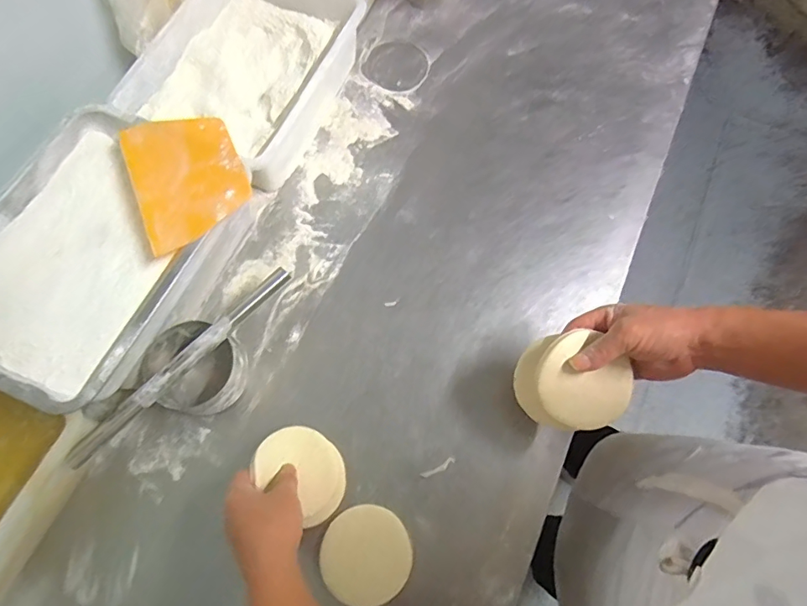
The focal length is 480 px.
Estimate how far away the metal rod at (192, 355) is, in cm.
55.0
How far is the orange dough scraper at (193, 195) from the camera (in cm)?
58.7
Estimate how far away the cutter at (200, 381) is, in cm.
59.0
